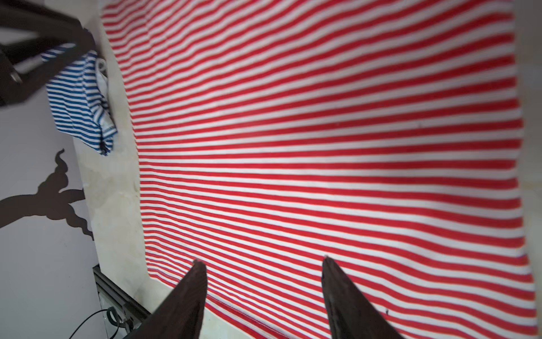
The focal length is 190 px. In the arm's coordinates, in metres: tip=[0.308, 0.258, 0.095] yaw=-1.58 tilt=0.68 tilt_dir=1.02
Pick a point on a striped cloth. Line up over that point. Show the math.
Striped cloth: at (326, 123)
Going straight down, the gripper lands at: (316, 214)
Offset right in the image ≈ 0.006 m
Offset up in the image ≈ 0.070 m
Image right, in the arm's axes = (cos(yaw), sin(yaw)) = (cos(-1.58), sin(-1.58)) = (-0.009, -1.000)
Image up, in the arm's axes = (-sin(yaw), cos(yaw)) = (1.000, -0.009)
Move = offset right × image right + offset up × image up = 0.006 × (-0.009, -1.000) + 0.070 × (1.000, -0.009) = (0.070, -0.007) m
Target = tip + move = (0.308, 0.258) + (0.070, -0.007) = (0.378, 0.251) m
Length of the move = √(0.070² + (-0.007)²) = 0.070 m
Lined up before moving (within 0.02 m)? 0.070 ≥ 0.02, so no
